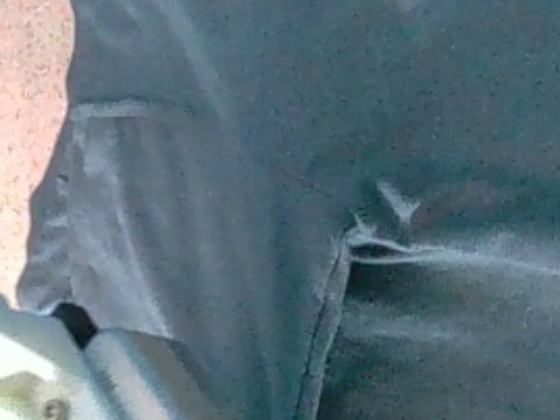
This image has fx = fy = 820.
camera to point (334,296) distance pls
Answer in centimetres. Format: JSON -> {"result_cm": 32.0}
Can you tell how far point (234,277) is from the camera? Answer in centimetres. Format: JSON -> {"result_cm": 36.2}
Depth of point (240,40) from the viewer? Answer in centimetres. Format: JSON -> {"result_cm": 36.9}
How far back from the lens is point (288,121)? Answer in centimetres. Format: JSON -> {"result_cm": 34.4}
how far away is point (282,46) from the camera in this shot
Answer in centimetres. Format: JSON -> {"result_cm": 34.9}
